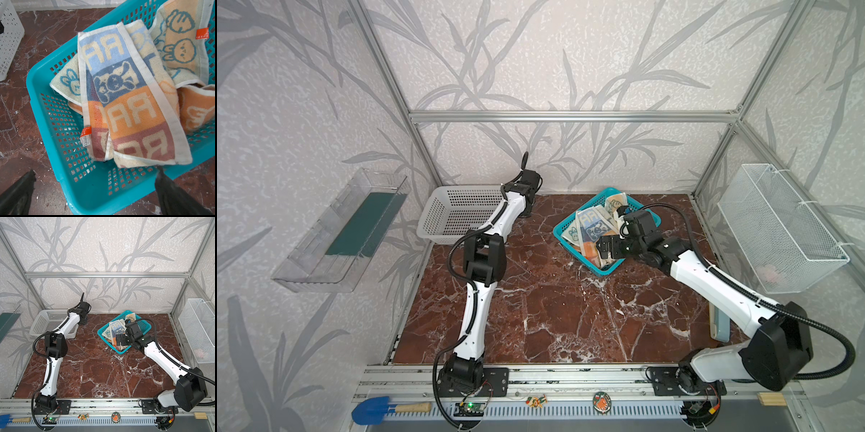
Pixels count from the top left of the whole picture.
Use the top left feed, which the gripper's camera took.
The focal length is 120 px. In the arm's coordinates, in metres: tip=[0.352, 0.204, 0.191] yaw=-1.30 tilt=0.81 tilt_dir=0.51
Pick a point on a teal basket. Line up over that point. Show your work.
Teal basket: pixel (92, 195)
Going straight down, the gripper lands at: (112, 159)
Gap right in the picture ≈ -0.024 m
Gap up in the picture ≈ -0.041 m
Picture right, in the arm's axes = (cos(yaw), sin(yaw)) = (cos(-1.30), sin(-1.30)) = (0.267, -0.964)
Picture up, in the arm's axes = (-sin(yaw), cos(yaw)) = (0.964, 0.267)
Move = gap right × picture right + gap up × picture up = -0.024 × (0.267, -0.964) + (-0.041) × (0.964, 0.267) = (-0.046, 0.012) m
Goal = tip + move = (0.352, 0.204) + (-0.046, 0.012) = (0.306, 0.216) m
Length of the move = √((-0.046)² + 0.012²) = 0.048 m
Lined up before moving (within 0.02 m)? 0.048 ≥ 0.02, so no
